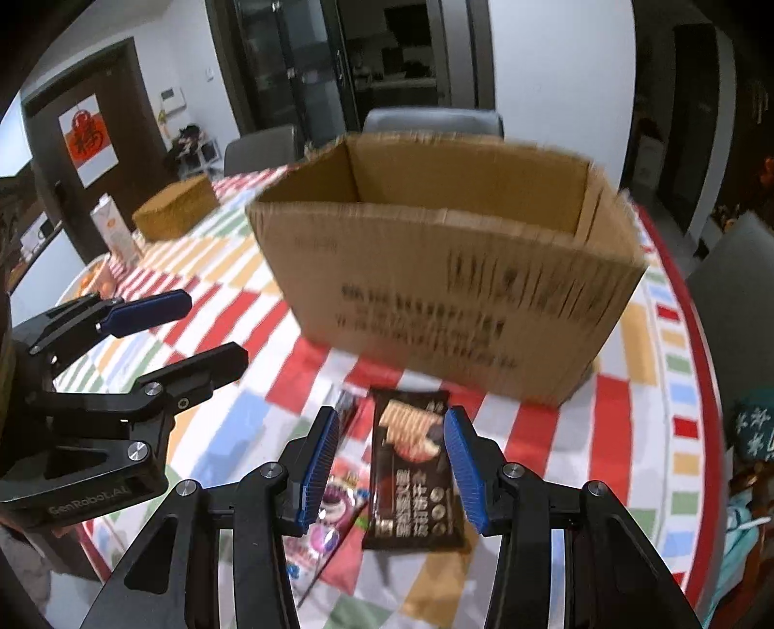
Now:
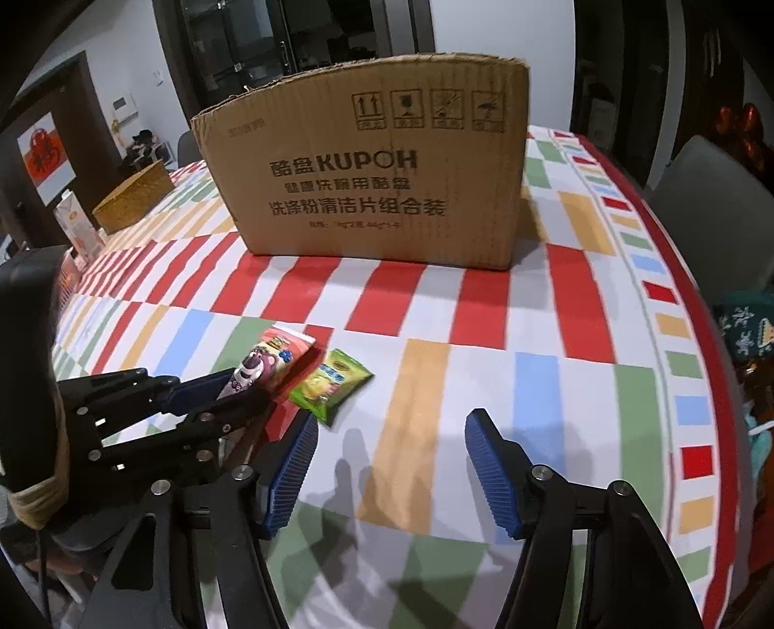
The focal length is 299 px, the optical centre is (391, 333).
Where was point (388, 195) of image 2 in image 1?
[464, 346]
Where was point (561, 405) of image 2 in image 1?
hidden
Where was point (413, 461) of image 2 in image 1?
[449, 578]
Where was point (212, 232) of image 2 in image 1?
[262, 289]
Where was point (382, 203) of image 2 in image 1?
[457, 349]
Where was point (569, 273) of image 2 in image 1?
[610, 412]
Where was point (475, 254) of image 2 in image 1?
[534, 396]
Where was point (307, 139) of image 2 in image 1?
[388, 278]
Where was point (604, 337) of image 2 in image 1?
[625, 482]
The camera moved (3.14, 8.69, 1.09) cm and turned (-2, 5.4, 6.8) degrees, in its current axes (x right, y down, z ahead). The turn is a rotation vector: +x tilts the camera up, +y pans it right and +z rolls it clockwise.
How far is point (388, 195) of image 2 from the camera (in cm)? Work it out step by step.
In image 1: (464, 346)
Lens distortion: too large to triangulate
Estimated depth ≈ 18.1 cm
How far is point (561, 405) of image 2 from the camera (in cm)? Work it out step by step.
In image 1: hidden, so can't triangulate
Estimated depth ≈ 14.9 cm
